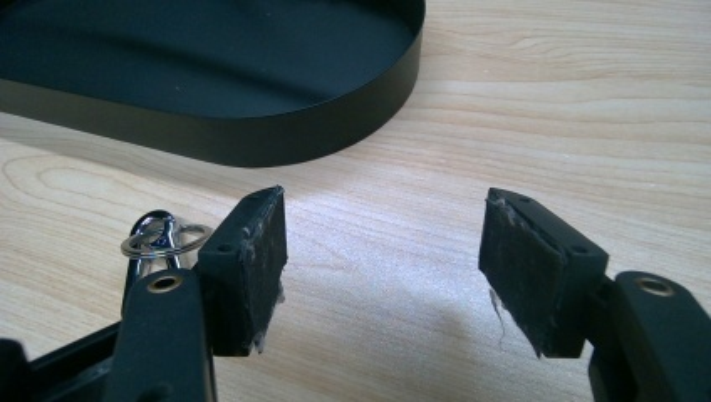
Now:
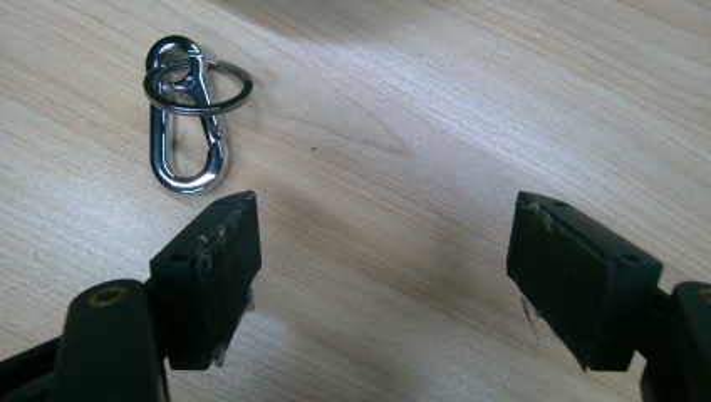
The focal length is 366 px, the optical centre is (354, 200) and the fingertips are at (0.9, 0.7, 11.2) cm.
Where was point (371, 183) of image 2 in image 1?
[323, 302]
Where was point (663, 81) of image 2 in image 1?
[557, 171]
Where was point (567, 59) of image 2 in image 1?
[472, 172]
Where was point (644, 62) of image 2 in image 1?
[536, 162]
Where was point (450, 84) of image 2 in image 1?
[379, 207]
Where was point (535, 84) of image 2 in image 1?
[452, 194]
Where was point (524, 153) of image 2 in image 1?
[457, 248]
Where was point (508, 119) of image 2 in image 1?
[436, 224]
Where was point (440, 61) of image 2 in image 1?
[367, 192]
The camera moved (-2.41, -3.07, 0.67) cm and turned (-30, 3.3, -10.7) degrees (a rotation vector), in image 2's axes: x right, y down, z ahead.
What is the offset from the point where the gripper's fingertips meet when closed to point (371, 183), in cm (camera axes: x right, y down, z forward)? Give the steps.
In image 1: (323, 302)
Lens distortion: small
With the camera's turn undone = (323, 302) rotated by (30, -3.3, 10.7) degrees = (301, 97)
Disparity in y = 97 − 183 = -86 px
Pixels from centre = 97 − 200 = -103 px
Depth = (focal length × move down − pixels from centre × move ahead) / disparity = (366 × (-3.07) − (-103) × 0.67) / (-86) = (-1123.62 − (-69.01)) / (-86) = -1054.61 / (-86) = 12.3 cm
Right of the camera = (x − centre x) × depth / focal length = (371 − 354) × 12.3 / 366 = 0.6 cm
Down from the camera = (y − centre y) × depth / focal length = (183 − 200) × 12.3 / 366 = -0.6 cm
Offset = (right, down, depth) − fingertips = (0.6, -0.6, 12.3) − (0.9, 0.7, 11.2) = (-0.3, -1.3, 1.1) cm
Would the fingertips close on that exact spot? maybe
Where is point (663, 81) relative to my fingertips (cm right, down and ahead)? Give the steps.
In image 1: (557, 171)
Lens distortion: small
With the camera's turn undone = (557, 171) rotated by (30, -3.3, 10.7) degrees = (583, 1)
Disparity in x = 583 − 663 = -80 px
Pixels from centre = 583 − 354 = 229 px
Depth = (focal length × move right − pixels from centre × move ahead) / disparity = (366 × (-2.41) − 229 × 0.67) / (-80) = (-882.06 − 153.43) / (-80) = -1035.49 / (-80) = 12.9 cm
Right of the camera = (x − centre x) × depth / focal length = (663 − 354) × 12.9 / 366 = 10.9 cm
Down from the camera = (y − centre y) × depth / focal length = (81 − 200) × 12.9 / 366 = -4.2 cm
Offset = (right, down, depth) − fingertips = (10.9, -4.2, 12.9) − (0.9, 0.7, 11.2) = (10.0, -4.9, 1.7) cm
Would the fingertips close on that exact spot? no
